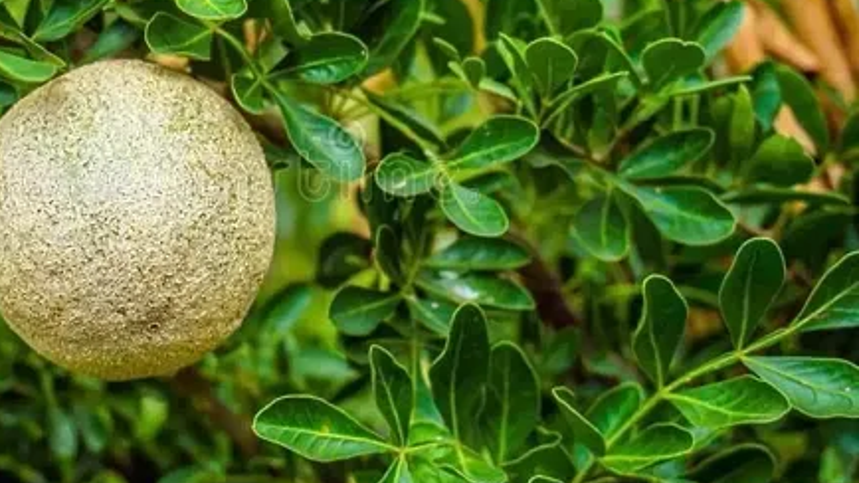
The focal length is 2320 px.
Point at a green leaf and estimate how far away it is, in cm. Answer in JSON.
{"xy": [315, 430], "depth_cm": 54.4}
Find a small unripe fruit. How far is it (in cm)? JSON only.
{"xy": [123, 220], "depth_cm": 52.2}
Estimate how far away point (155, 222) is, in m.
0.524
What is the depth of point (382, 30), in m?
0.595
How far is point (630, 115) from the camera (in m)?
0.618
